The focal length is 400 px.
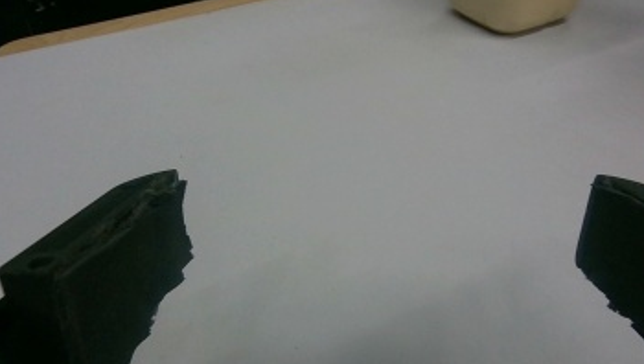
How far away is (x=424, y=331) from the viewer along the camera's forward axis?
0.14 meters

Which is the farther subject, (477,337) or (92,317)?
(477,337)

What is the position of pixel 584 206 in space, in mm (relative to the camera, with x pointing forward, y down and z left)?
(176, 11, -120)

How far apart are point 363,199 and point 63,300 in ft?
0.48

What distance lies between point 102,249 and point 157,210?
0.01 m

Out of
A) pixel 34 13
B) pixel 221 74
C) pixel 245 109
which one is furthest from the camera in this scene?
pixel 34 13

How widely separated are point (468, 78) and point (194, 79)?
0.632ft

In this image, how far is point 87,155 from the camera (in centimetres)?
23.8

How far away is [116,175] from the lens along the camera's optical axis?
222 millimetres

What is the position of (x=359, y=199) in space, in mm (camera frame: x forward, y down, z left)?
(193, 8, -18)

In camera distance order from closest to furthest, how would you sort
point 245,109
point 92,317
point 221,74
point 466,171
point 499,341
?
1. point 92,317
2. point 499,341
3. point 466,171
4. point 245,109
5. point 221,74

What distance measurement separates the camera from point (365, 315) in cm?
15.1

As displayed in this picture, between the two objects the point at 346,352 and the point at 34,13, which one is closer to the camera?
the point at 346,352

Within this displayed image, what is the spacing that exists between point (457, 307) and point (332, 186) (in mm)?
83

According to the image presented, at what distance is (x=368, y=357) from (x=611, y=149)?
169 mm

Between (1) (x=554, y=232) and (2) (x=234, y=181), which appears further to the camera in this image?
(2) (x=234, y=181)

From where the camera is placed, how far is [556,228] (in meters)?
0.17

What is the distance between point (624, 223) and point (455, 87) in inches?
7.67

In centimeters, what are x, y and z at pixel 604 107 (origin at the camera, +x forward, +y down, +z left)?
(22.7, -4.5, -16.9)

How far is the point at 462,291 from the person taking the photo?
0.15 meters

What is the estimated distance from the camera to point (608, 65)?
0.26 metres

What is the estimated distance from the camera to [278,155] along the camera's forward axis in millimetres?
221

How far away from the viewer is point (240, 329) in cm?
15.2
